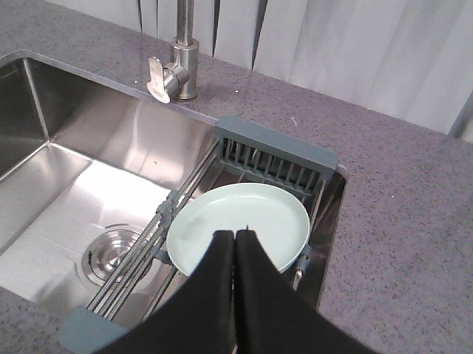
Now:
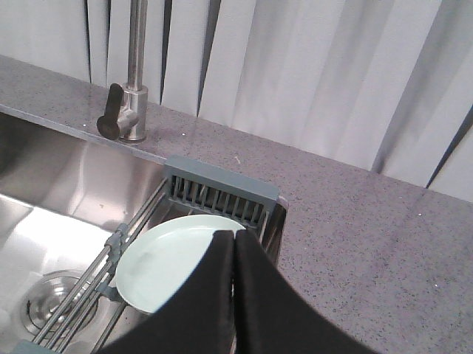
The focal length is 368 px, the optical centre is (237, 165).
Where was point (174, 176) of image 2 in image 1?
[225, 138]
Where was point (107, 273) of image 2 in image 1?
[159, 237]
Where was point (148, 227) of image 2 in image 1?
[201, 190]
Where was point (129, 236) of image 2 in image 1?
[180, 202]
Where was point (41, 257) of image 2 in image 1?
[99, 210]
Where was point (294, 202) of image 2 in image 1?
[355, 171]
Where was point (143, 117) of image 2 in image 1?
[194, 74]
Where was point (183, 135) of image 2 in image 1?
[236, 92]
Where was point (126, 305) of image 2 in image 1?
[178, 268]
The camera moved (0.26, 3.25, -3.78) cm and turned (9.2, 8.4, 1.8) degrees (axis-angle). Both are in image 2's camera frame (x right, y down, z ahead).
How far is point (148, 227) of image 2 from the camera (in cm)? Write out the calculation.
In image 1: (201, 190)
Lens distortion: small
Corrected for the turn = (201, 190) rotated by (-9.2, -8.4, -1.8) degrees = (145, 254)
Shift in y = 254 - 227 = 27 px
Pixels from centre = 254 - 165 = 89 px
Depth = (focal length * move down - pixels from centre * move ahead) / shift = (368 * 3.25 - 89 * (-3.78)) / 27 = (1196 - (-336.42)) / 27 = 1532.42 / 27 = 56.8 cm
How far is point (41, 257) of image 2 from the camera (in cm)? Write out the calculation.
In image 1: (99, 210)
Lens distortion: small
Corrected for the turn = (99, 210) rotated by (-9.2, -8.4, -1.8) degrees = (30, 283)
Shift in y = 283 - 257 = 26 px
Pixels from centre = 283 - 165 = 118 px
Depth = (focal length * move down - pixels from centre * move ahead) / shift = (368 * 3.25 - 118 * (-3.78)) / 26 = (1196 - (-446.04)) / 26 = 1642.04 / 26 = 63.2 cm
